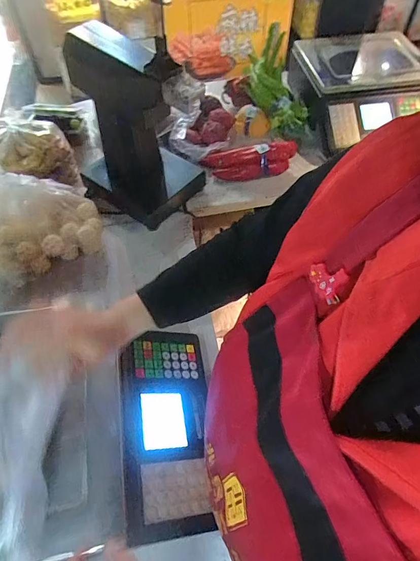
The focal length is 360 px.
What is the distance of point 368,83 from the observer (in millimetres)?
966

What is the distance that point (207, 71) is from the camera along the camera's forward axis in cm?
237.0

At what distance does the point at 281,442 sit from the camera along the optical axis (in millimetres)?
264

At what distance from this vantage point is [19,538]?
11.88 inches

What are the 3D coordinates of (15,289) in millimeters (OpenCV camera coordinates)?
(-433, 20, 812)

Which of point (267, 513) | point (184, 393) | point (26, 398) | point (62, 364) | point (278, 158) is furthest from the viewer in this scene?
point (278, 158)

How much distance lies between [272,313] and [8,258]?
26.59 inches

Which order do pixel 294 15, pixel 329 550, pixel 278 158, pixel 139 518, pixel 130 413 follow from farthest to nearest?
pixel 294 15
pixel 278 158
pixel 130 413
pixel 139 518
pixel 329 550

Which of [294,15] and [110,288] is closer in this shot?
[110,288]

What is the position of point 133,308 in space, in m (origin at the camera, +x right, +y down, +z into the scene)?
(-0.099, 0.036, 0.469)

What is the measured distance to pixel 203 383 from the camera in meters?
0.643

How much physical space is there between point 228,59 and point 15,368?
95.16 inches

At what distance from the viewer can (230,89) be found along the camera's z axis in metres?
1.120

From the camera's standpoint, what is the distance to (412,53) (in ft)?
3.672

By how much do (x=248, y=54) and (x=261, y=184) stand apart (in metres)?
1.773

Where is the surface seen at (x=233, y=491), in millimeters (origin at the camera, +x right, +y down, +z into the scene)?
(22, 197, 341)

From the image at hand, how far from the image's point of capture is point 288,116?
103.2 centimetres

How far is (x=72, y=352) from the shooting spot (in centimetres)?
41.1

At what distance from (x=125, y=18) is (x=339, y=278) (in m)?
2.348

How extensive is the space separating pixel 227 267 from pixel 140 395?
254 millimetres

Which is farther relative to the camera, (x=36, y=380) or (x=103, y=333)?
(x=103, y=333)

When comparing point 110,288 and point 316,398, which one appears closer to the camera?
point 316,398

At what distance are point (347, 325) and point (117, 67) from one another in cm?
64.7
